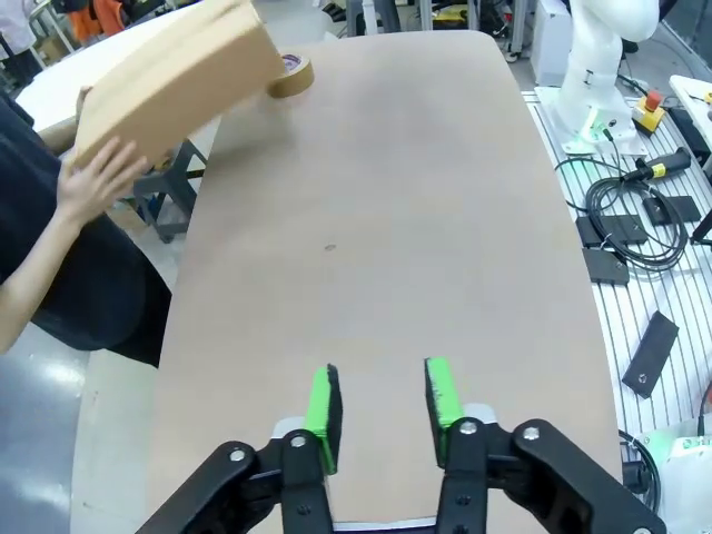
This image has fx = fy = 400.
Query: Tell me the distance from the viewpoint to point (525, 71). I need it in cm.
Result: roughly 204.2 centimeters
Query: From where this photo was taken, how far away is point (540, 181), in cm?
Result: roughly 56.8 centimeters
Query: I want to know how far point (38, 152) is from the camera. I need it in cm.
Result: roughly 45.1 centimeters
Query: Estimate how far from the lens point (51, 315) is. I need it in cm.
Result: roughly 50.4 centimeters
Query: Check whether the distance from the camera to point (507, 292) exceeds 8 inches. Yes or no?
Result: yes
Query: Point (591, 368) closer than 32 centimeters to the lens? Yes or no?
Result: no
